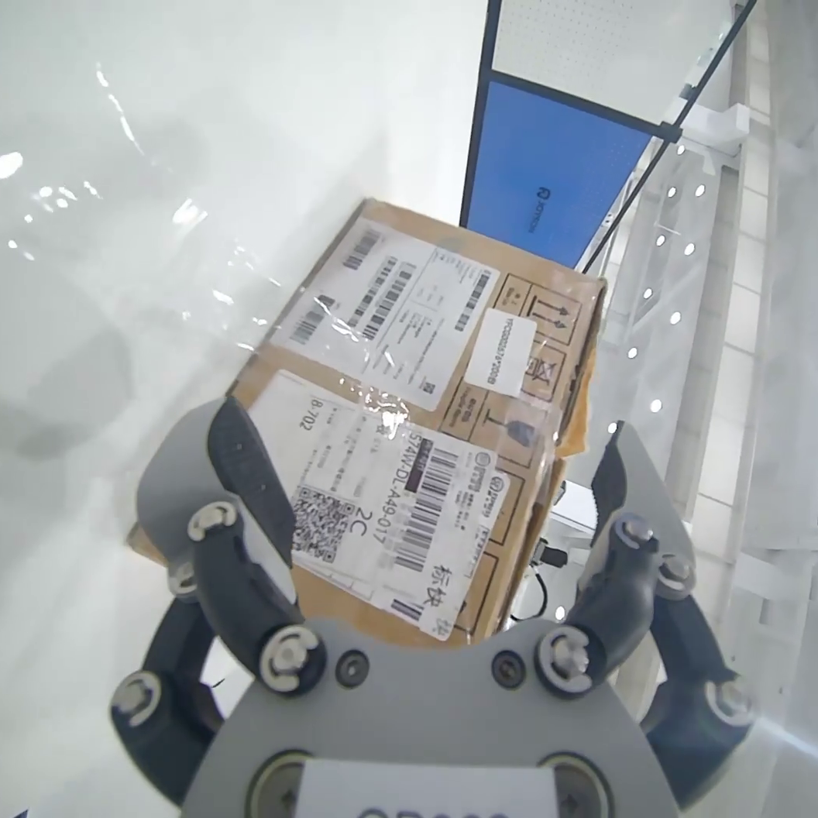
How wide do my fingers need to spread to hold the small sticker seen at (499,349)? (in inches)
1.2 inches.
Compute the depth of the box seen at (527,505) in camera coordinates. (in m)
0.174 meters.
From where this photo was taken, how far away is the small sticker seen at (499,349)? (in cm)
20.4 centimeters.
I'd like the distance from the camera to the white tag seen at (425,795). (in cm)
4.5 centimeters.
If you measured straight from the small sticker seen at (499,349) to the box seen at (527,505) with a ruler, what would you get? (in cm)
8.4 centimeters.
